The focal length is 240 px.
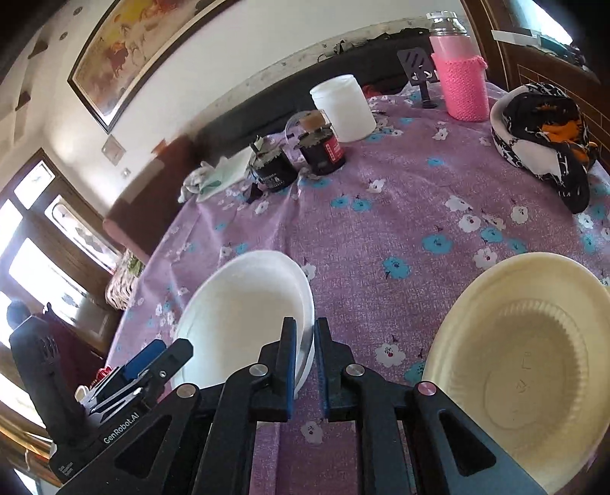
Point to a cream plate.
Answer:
[526, 365]

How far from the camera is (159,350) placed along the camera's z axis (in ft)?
0.648

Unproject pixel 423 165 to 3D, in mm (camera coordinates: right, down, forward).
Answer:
(148, -118, 239)

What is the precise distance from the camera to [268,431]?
0.478 ft

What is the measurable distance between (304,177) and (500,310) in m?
0.313

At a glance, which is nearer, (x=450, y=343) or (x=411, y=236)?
(x=450, y=343)

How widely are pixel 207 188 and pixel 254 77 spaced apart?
1.263 m

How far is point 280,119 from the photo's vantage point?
1253 mm

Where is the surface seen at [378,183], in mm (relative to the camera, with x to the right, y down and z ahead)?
(92, -94, 256)

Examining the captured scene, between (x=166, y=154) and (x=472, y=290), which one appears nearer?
(x=472, y=290)

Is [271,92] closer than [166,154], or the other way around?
[271,92]

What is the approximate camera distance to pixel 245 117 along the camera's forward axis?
129.2 cm

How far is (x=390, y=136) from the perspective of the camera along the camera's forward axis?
0.313m

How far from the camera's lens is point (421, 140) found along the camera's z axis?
0.883 feet

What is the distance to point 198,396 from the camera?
0.203 feet

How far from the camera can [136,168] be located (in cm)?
187.4

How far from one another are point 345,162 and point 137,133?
228.5 cm

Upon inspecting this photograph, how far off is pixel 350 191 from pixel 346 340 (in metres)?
0.180
